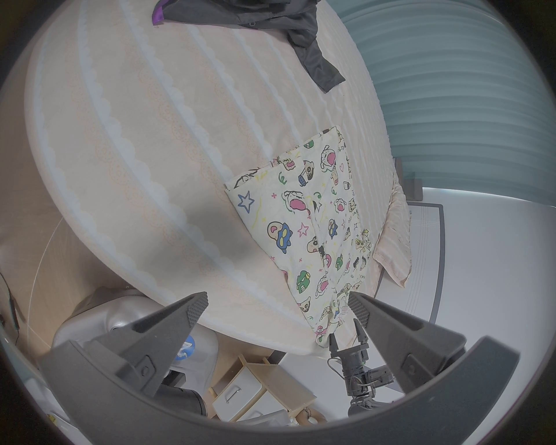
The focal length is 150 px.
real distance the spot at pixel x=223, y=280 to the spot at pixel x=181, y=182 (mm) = 130
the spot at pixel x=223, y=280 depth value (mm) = 185
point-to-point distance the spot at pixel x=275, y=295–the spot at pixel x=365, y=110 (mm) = 788
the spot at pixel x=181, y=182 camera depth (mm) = 142
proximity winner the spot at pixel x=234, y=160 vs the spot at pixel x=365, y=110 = spot at pixel x=234, y=160
